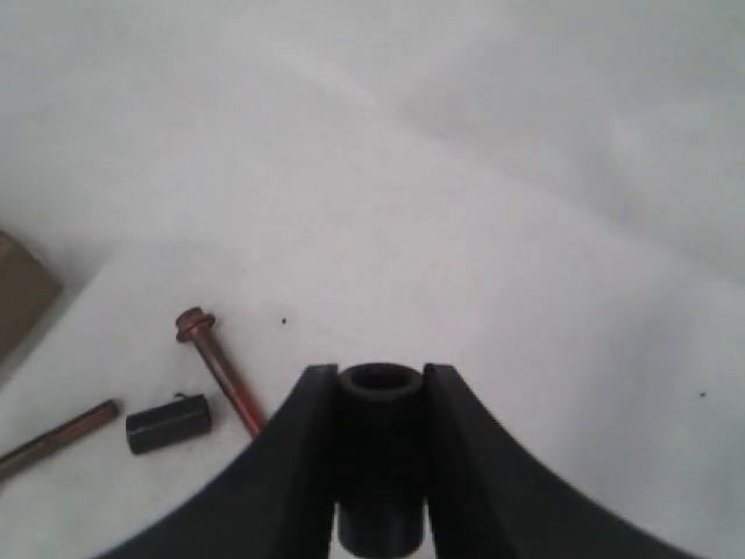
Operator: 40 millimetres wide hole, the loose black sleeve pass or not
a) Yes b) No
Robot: a
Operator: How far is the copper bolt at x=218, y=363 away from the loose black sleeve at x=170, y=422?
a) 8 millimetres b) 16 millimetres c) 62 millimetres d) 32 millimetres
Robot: d
